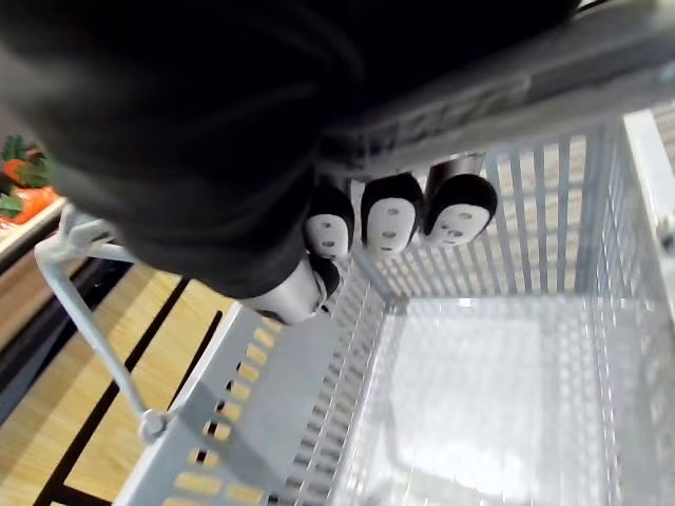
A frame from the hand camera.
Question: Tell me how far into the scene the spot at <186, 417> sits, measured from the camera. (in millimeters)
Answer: 182 mm

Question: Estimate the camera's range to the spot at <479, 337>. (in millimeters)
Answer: 323 mm

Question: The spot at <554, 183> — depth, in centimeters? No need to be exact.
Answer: 23 cm

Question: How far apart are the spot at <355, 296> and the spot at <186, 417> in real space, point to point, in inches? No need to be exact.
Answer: 8 in

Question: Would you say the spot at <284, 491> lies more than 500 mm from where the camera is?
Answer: Nope

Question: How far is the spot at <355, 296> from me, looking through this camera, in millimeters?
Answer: 342 mm

